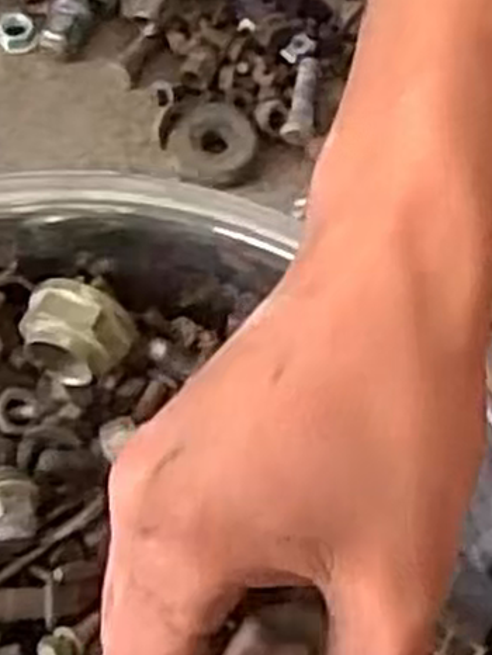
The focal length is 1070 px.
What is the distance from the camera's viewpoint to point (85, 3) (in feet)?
1.772

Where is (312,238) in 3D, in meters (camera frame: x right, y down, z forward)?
(0.016, -0.022, 0.254)

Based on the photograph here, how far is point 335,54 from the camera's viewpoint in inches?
21.89

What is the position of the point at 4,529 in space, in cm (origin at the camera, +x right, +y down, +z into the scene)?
(-7.9, 6.5, 35.6)

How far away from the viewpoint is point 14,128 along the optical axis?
0.533 metres

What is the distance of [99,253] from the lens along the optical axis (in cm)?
41.0

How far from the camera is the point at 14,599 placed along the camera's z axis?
0.350 m

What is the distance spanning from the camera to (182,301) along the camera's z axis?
16.93 inches

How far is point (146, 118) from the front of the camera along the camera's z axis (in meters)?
0.537

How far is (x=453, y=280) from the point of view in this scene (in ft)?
0.777

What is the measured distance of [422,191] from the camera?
0.781ft

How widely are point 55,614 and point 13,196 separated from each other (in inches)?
5.63

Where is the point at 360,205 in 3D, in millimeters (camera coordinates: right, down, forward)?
(26, -28, 243)
